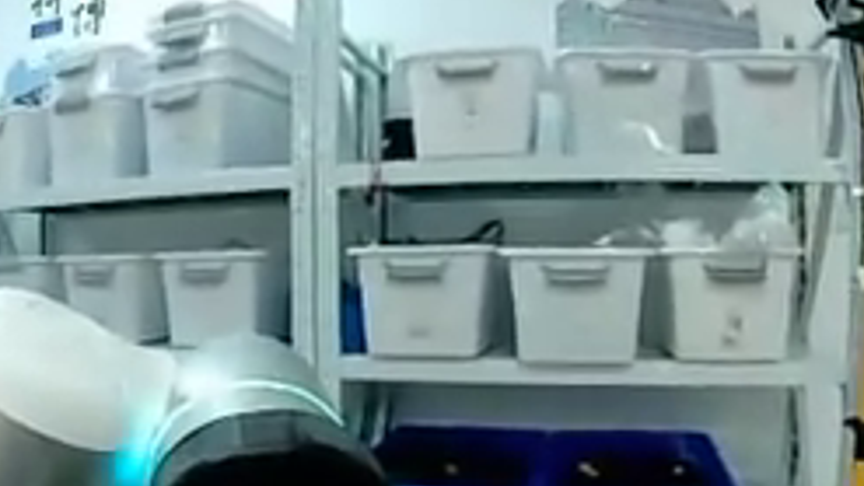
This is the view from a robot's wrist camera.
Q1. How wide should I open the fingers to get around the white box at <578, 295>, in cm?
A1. Around 24.7 cm, I'd say.

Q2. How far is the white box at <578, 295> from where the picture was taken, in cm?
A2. The depth is 139.9 cm.

